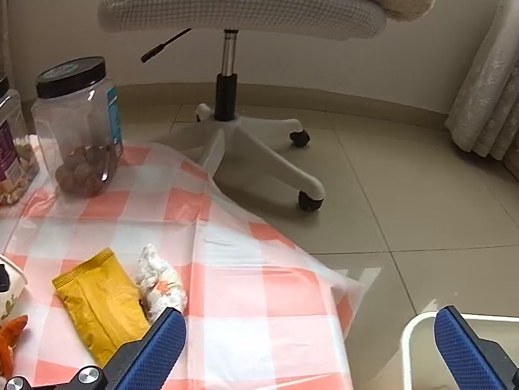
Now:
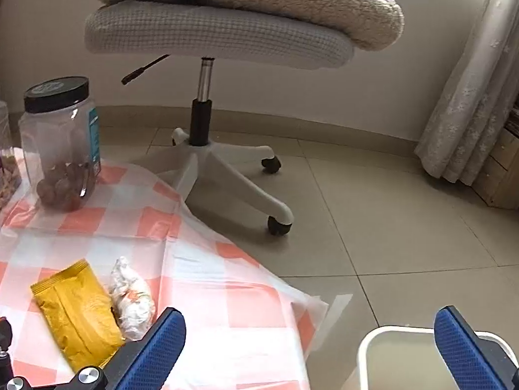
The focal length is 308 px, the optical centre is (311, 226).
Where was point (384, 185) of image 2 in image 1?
[414, 158]
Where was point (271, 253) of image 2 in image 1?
[303, 229]
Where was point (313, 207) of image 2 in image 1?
[344, 181]
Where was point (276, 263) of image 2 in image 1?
[308, 240]
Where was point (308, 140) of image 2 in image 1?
[336, 112]
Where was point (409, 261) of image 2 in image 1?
[442, 237]
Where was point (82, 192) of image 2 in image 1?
[104, 176]
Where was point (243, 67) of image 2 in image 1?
[267, 40]
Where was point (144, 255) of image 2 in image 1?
[173, 240]
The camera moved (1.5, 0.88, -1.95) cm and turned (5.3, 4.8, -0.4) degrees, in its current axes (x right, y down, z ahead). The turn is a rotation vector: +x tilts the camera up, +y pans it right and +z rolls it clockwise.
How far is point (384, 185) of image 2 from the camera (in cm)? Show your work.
Same point in image 1: (414, 158)
Lens distortion: too large to triangulate
Depth by eye ~ 116.1 cm
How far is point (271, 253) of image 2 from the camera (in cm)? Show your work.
Same point in image 1: (303, 229)
Lens distortion: small
Without the rotation = (303, 229) rotated by (-5.3, -4.8, 0.4) degrees = (277, 258)
Shift in x = 277 - 271 = 6 px, too small to triangulate
Depth by eye ~ 73.0 cm
